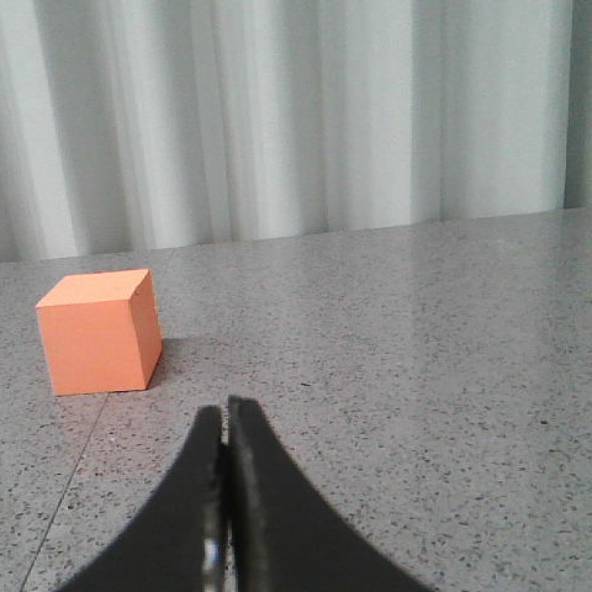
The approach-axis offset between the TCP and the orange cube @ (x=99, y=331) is 24 centimeters.
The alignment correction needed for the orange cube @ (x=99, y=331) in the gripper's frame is 8 centimeters left and 9 centimeters down.
